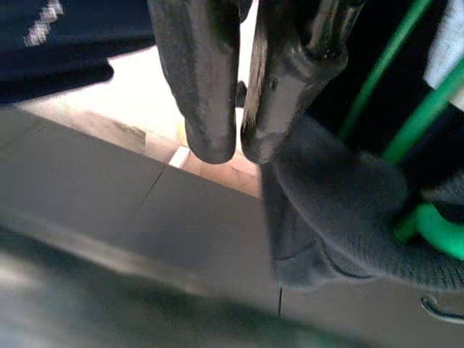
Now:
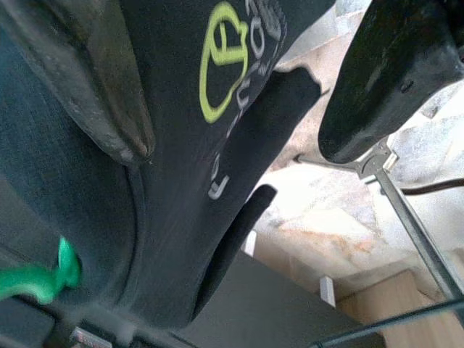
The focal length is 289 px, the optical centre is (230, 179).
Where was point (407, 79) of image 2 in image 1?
on the gripper
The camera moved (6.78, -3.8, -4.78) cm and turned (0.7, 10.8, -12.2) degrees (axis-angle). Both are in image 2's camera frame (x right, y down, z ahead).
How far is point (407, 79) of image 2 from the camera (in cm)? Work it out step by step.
Match in image 1: it moves with the camera, so can't triangulate
Depth ≈ 6.0 cm
